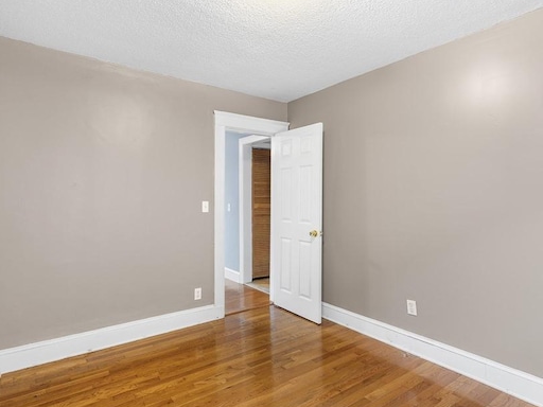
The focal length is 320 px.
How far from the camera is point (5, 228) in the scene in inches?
87.4

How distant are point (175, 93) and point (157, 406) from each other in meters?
2.60

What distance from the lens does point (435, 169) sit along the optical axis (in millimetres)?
2642

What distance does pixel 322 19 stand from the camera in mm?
2138

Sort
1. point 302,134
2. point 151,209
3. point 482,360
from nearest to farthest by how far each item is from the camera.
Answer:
1. point 482,360
2. point 151,209
3. point 302,134

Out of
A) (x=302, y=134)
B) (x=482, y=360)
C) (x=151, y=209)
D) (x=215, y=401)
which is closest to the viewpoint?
(x=215, y=401)

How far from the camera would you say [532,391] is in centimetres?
216

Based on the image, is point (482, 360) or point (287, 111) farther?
point (287, 111)

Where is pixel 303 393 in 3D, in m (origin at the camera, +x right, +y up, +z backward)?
(0.21, -1.26, -2.14)

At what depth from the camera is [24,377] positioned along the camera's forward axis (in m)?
2.16

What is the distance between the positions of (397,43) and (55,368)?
3.58 m

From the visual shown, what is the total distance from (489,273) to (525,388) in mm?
722

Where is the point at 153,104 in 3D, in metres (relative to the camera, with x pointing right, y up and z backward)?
(-1.11, 0.93, -2.93)

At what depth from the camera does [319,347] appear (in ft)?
9.23

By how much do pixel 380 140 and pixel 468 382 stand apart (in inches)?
77.9

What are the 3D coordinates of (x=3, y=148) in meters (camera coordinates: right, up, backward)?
(-1.98, 0.40, -2.21)

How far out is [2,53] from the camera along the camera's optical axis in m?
2.20

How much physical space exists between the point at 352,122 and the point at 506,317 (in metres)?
1.99

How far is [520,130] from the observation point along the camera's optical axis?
2226 millimetres

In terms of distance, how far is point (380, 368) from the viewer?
2505mm

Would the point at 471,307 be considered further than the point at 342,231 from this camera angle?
No

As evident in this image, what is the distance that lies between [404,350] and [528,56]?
2.31 metres

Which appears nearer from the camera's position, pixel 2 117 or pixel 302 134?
pixel 2 117
